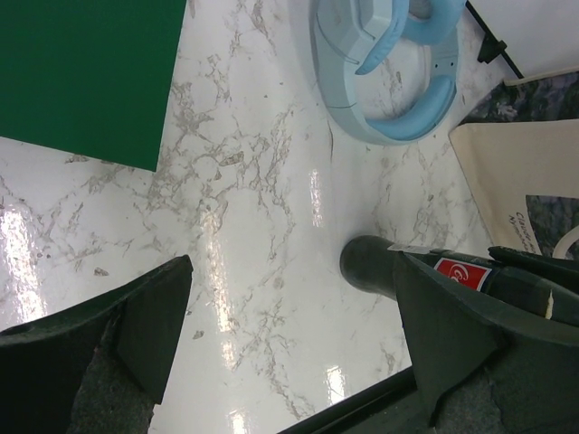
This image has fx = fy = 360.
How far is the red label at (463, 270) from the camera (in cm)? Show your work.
Physical size ≈ 3.7 cm
Edge pixels: (440, 259), (484, 280)
Size in the image = √((484 − 440)² + (280 − 259)²) = 49 px
Distance from the camera = focal length × physical size / size in the image = 360 × 3.7 / 49 = 27.2 cm
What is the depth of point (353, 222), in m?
0.413
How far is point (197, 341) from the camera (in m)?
0.331
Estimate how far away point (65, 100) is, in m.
0.249
